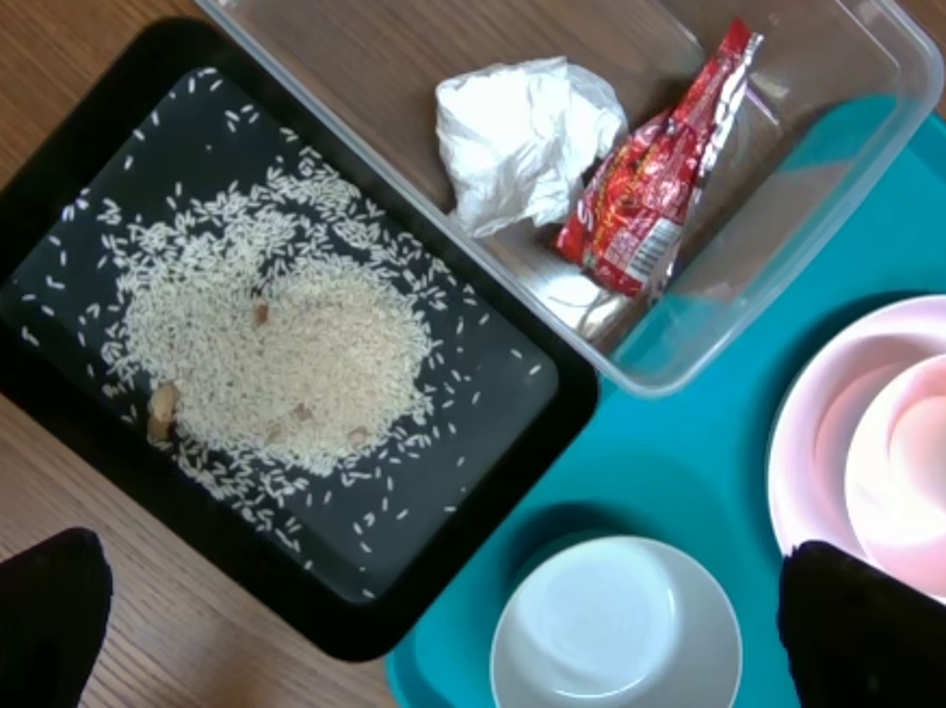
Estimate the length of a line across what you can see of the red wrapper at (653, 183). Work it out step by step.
Physical size ~ 13.3 cm
Opposite edges: (598, 281), (743, 25)
Size in the image = sqrt((743 - 598)**2 + (281 - 25)**2) = 294 px
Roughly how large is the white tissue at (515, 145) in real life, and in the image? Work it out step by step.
Physical size ~ 8.6 cm
Opposite edges: (441, 160), (624, 124)
Size in the image = sqrt((624 - 441)**2 + (160 - 124)**2) = 187 px
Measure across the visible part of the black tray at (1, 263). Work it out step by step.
Physical size ~ 27.8 cm
Opposite edges: (38, 151), (484, 536)
Size in the image = sqrt((484 - 38)**2 + (536 - 151)**2) = 589 px
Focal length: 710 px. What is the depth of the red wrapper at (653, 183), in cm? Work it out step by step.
Distance from the camera = focal length * physical size / size in the image = 710 * 13.3 / 294 = 32.1 cm
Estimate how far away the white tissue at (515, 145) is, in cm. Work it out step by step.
Distance from the camera = focal length * physical size / size in the image = 710 * 8.6 / 187 = 32.7 cm
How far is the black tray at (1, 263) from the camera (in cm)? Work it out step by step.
Distance from the camera = focal length * physical size / size in the image = 710 * 27.8 / 589 = 33.5 cm
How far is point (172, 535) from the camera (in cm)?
36.1
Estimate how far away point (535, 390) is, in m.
0.367
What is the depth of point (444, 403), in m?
0.364
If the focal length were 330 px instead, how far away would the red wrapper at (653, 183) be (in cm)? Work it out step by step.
Distance from the camera = focal length * physical size / size in the image = 330 * 13.3 / 294 = 14.9 cm
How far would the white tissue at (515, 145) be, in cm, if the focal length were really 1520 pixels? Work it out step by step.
Distance from the camera = focal length * physical size / size in the image = 1520 * 8.6 / 187 = 69.9 cm
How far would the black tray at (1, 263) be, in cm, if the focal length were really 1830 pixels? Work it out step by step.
Distance from the camera = focal length * physical size / size in the image = 1830 * 27.8 / 589 = 86.4 cm
